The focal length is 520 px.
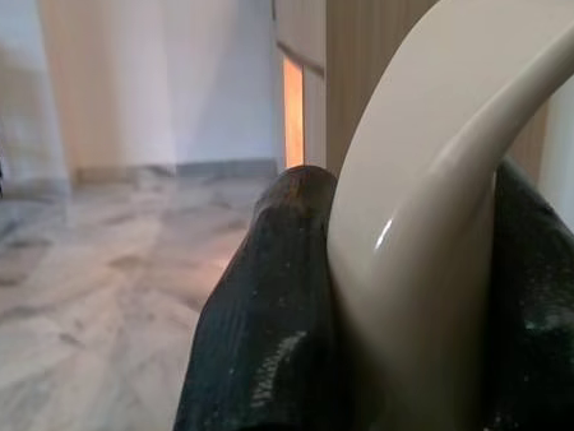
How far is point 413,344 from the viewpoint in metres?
0.058

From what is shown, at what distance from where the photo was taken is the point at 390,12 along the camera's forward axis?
864 millimetres

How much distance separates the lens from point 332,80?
911mm

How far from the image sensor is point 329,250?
6.5cm

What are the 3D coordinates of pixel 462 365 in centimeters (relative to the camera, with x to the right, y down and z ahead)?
(2.1, 1.8, 6.0)

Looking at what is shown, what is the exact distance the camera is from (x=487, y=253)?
5.9cm

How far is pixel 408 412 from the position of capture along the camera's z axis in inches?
2.44

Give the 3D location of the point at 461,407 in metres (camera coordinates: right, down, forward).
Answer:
(0.021, 0.023, 0.062)

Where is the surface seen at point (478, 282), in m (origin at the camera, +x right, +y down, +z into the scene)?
(0.022, 0.008, 0.058)

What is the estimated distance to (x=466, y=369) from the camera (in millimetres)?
60

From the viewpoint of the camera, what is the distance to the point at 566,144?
93.8 cm

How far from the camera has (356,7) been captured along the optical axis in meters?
0.859
